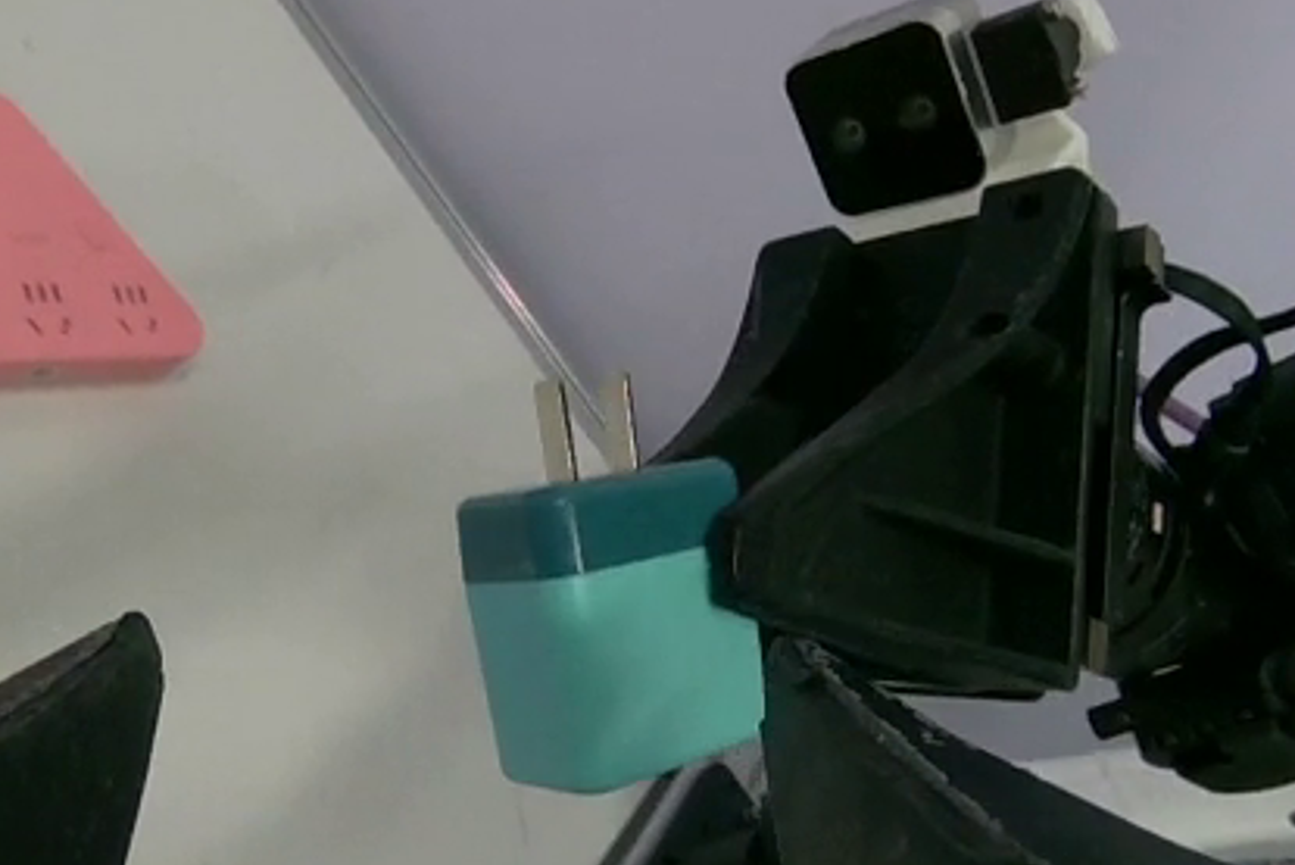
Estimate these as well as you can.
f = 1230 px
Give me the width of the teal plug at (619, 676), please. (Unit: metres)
0.040 metres
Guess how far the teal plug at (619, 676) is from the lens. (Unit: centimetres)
17.9 centimetres
